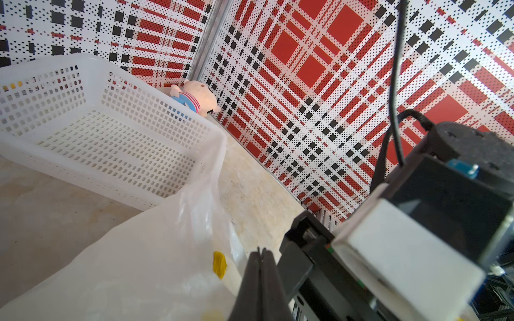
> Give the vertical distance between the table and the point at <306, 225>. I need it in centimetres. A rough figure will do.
Its height is 29 centimetres.
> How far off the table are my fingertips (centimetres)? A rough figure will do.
The tips are 30 centimetres up.
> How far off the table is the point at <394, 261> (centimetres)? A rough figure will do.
Its height is 36 centimetres.
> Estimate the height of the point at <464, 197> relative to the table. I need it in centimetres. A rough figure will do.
Its height is 38 centimetres.
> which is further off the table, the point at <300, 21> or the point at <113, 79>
The point at <300, 21> is higher.
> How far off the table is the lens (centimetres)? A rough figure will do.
It's 38 centimetres up.
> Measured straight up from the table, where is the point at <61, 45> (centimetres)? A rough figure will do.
It's 7 centimetres up.
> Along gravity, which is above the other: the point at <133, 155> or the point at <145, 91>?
The point at <145, 91> is higher.
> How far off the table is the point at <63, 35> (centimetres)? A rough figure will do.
Its height is 10 centimetres.
